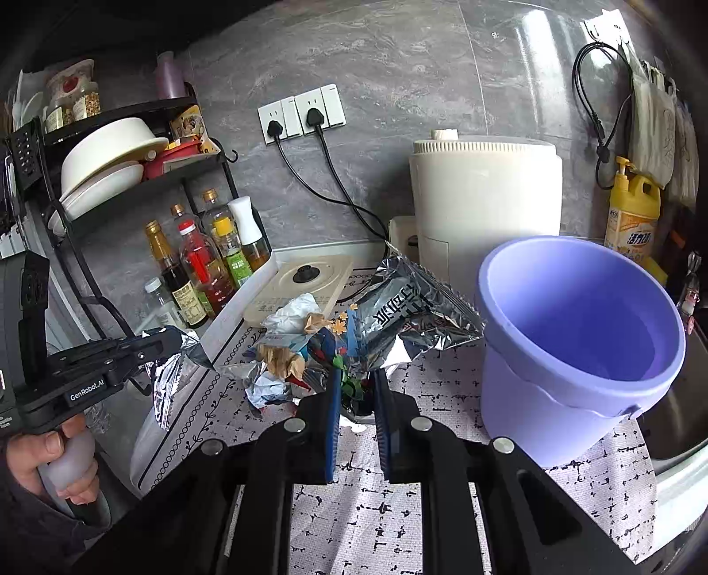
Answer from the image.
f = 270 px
Query: How far back from the lens is the patterned mat at pixel (398, 516), in m?
Result: 0.191 metres
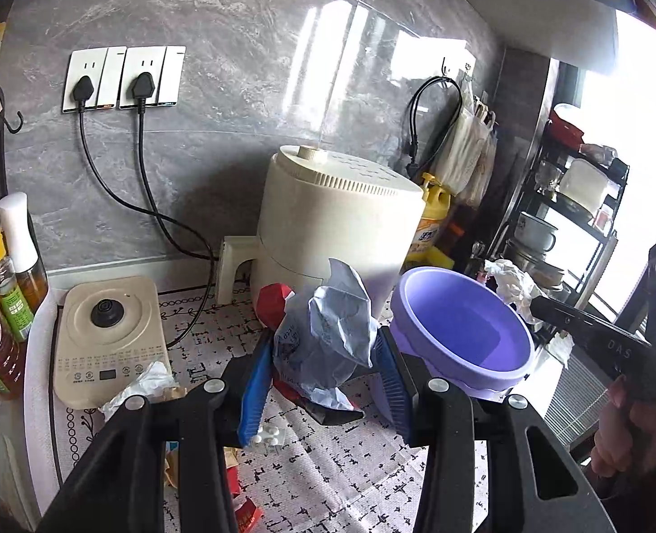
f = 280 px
Query: How far back from the lens is the point at (93, 282), in m?
Result: 0.335 metres
